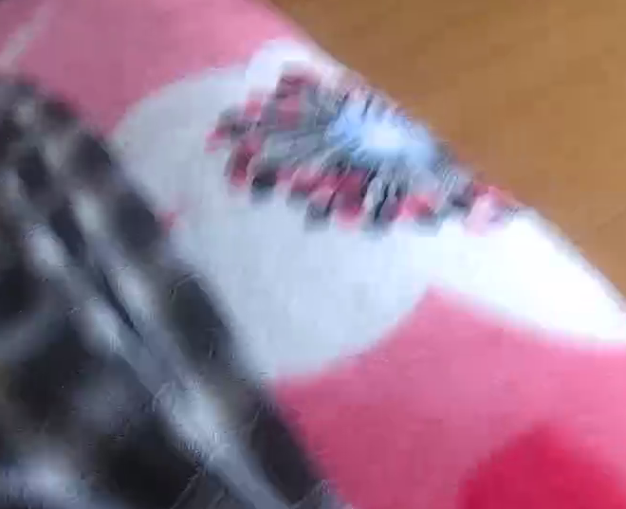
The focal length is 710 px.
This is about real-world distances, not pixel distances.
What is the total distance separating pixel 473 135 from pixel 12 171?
2.532 feet

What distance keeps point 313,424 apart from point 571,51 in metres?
1.035

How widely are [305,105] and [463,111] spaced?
79.4 cm

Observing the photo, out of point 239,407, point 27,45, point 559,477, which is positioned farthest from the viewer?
point 27,45

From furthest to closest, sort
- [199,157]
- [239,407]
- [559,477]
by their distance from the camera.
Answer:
1. [199,157]
2. [239,407]
3. [559,477]

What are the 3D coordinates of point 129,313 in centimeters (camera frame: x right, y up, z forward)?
(-6.8, -2.0, 25.6)

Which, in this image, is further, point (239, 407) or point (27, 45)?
point (27, 45)

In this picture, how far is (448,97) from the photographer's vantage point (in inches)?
43.05

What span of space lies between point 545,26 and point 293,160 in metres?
1.008

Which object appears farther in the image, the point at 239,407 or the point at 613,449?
the point at 239,407

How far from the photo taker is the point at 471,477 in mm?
176

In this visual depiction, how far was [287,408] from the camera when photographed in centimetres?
20.7

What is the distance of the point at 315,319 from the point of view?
0.228m

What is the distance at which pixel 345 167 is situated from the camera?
0.278m

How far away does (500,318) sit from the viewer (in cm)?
21.0

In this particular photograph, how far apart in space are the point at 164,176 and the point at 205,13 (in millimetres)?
166

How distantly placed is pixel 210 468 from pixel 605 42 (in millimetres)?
1081

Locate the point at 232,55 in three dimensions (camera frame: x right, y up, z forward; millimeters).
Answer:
(-44, 108, 370)

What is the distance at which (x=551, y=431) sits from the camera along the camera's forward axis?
7.03 inches

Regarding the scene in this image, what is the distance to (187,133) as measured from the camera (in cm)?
32.9

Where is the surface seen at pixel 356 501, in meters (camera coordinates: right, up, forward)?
(0.011, -0.066, 0.181)

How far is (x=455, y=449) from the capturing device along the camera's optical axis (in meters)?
0.183

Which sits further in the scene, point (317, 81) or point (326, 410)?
point (317, 81)
